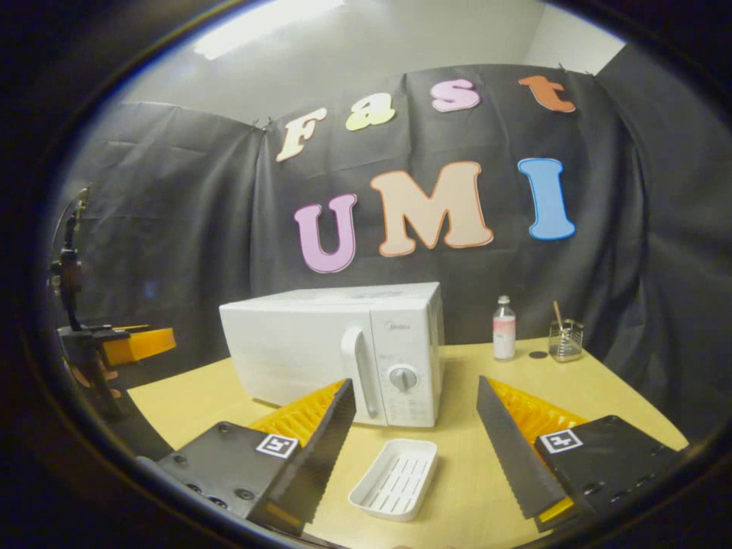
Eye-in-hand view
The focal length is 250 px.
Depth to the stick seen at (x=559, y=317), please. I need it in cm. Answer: About 49.4 centimetres.
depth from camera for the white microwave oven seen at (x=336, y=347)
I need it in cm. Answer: Roughly 34.9 centimetres from the viewpoint.
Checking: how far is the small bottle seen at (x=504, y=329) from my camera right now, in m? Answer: Looks like 0.533 metres.
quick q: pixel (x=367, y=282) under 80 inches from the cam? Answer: Yes
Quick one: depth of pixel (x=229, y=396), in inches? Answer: Pixel (x=229, y=396) sits about 18.5 inches away.
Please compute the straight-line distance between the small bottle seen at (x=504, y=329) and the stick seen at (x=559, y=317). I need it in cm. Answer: Straight line: 17.0 centimetres.
